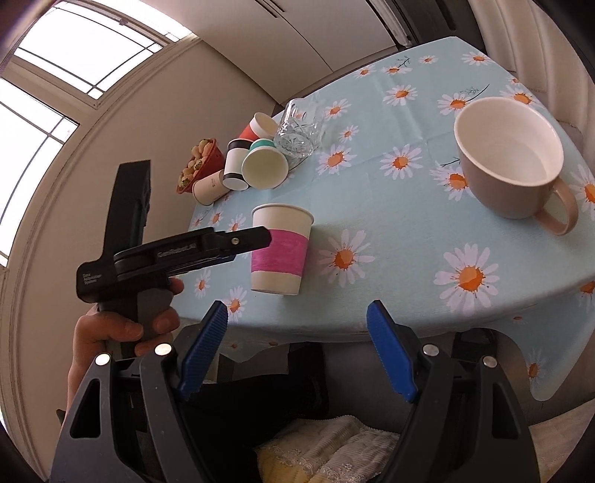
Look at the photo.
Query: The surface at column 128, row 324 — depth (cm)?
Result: About 12.6 cm
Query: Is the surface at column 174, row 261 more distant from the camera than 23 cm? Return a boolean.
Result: False
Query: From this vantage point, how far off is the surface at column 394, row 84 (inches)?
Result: About 11.3 in
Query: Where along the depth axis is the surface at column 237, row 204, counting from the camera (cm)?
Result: About 44.9 cm
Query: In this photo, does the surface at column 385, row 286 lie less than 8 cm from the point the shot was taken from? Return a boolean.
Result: False
